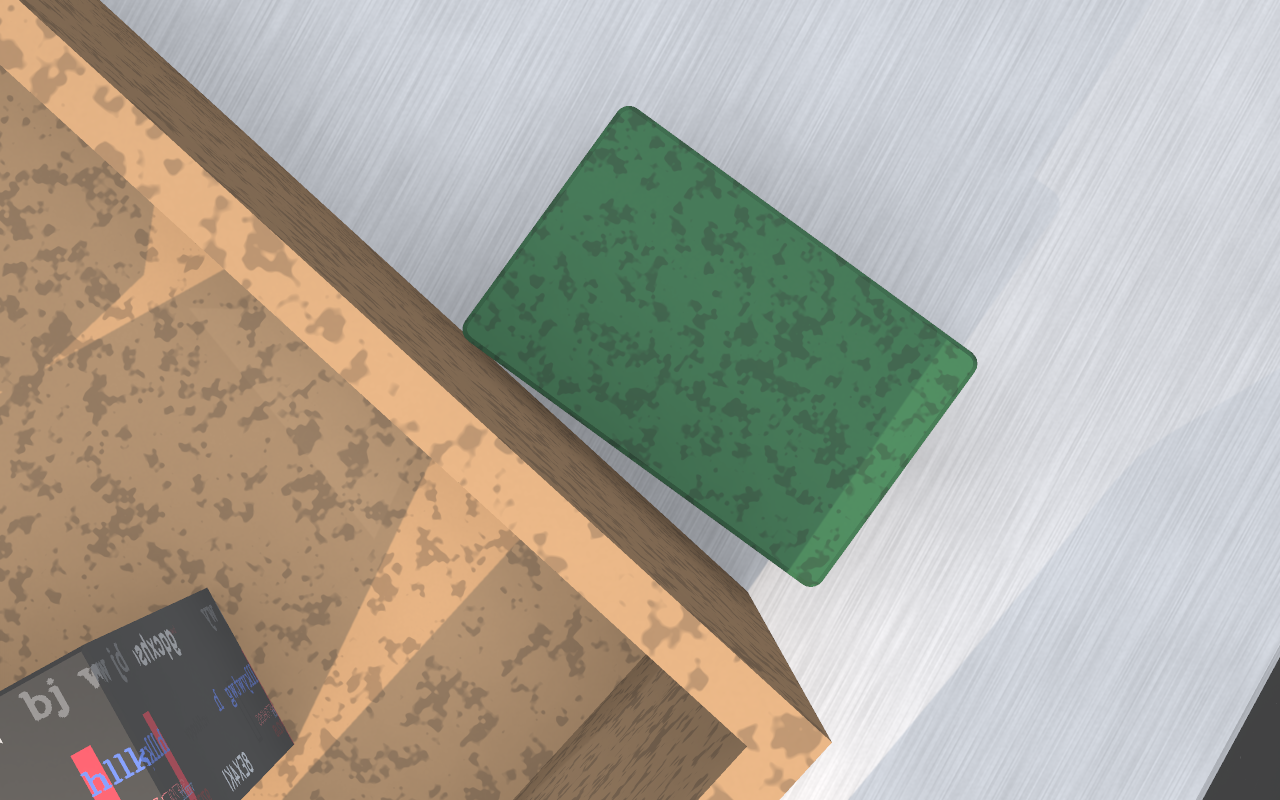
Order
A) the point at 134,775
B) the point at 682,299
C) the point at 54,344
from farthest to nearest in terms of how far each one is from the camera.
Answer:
1. the point at 54,344
2. the point at 682,299
3. the point at 134,775

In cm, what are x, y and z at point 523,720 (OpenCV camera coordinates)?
(-2.5, 6.8, 39.4)

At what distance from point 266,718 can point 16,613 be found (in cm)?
5.9

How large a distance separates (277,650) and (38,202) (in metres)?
0.107

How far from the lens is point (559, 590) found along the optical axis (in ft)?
1.294

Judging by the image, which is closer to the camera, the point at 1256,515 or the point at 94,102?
the point at 94,102

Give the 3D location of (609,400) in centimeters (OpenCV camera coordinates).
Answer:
(-0.6, 0.0, 35.9)

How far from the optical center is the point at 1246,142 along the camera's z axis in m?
0.397

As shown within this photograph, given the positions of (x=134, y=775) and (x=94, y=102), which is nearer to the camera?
(x=94, y=102)

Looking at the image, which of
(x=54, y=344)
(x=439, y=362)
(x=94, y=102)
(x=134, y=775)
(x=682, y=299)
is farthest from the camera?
(x=54, y=344)

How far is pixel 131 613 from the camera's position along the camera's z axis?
1.293 feet

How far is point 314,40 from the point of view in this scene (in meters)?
0.397

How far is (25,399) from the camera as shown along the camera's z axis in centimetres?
39.4

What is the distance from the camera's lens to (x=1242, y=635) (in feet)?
1.305

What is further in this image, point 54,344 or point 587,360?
point 54,344

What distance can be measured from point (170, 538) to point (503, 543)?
0.231 ft

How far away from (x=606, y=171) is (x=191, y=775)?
0.135 m

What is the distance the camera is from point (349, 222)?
1.302ft

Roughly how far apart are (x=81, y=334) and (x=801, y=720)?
22.2 centimetres

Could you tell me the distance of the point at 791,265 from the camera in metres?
0.359

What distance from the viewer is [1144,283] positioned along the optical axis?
39.7 centimetres

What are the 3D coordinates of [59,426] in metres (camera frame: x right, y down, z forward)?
(-0.123, 0.006, 0.394)

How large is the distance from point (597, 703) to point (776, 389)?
0.083 meters
